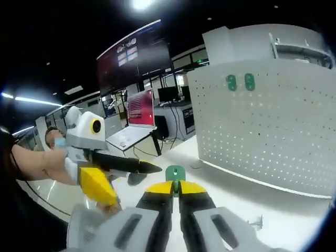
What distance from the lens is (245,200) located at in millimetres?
231

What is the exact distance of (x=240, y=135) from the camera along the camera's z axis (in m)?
0.289

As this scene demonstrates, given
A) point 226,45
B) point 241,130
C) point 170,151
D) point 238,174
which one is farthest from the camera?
point 226,45

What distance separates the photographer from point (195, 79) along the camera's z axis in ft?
1.125

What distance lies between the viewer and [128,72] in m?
0.570

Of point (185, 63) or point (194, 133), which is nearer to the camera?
point (194, 133)

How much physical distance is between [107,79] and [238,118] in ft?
2.693

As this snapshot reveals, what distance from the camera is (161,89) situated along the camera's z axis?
2.781 m

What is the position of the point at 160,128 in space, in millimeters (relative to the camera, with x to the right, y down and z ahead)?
(-342, -3, 2657)

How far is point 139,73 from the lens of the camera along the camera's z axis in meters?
0.554

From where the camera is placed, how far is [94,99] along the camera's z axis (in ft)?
14.712

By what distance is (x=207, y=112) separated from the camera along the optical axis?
0.361m

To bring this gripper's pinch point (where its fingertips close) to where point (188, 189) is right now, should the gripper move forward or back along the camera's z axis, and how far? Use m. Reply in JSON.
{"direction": "back", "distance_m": 0.043}

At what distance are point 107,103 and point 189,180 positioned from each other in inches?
214.17

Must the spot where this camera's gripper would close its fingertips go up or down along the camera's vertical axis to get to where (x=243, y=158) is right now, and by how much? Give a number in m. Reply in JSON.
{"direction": "down", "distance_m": 0.037}

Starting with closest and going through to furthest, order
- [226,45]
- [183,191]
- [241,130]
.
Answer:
[183,191]
[241,130]
[226,45]

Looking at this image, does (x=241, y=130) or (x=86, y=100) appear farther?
(x=86, y=100)

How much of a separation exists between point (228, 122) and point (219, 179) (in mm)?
209

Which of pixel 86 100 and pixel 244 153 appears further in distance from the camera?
pixel 86 100

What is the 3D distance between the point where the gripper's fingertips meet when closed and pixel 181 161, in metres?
0.395

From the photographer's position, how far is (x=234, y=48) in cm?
181.5

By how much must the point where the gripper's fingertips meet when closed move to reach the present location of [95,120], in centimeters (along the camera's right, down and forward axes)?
(-15.0, -7.1, 3.1)

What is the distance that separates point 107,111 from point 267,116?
209.04 inches

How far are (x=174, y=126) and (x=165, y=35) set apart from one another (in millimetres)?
2158

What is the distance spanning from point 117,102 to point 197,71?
4675 mm

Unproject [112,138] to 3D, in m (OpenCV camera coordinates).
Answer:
(-0.436, 0.069, 0.692)

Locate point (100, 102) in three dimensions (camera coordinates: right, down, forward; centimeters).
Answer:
(-385.8, -140.1, 472.6)
